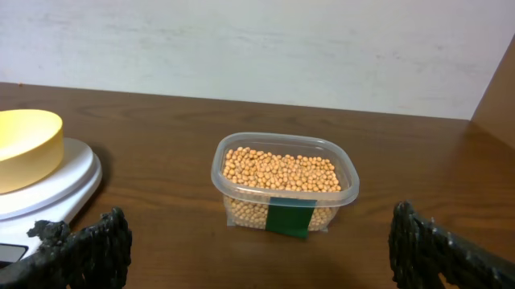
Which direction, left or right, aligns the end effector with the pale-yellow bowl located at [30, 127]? Left, I think.
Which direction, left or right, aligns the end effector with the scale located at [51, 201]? Left, I think.
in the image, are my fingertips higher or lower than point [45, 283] The fingertips are higher in the image.
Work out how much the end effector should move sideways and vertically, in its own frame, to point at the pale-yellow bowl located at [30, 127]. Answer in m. You'd move 0.28 meters left and 0.04 meters down.
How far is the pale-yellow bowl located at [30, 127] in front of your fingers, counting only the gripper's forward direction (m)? The pale-yellow bowl located at [30, 127]: 0.22 meters.
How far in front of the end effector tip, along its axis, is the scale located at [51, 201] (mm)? That'd be 143 millimeters.
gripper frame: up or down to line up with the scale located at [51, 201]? Shift down.
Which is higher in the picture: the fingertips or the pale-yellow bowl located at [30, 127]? The pale-yellow bowl located at [30, 127] is higher in the picture.
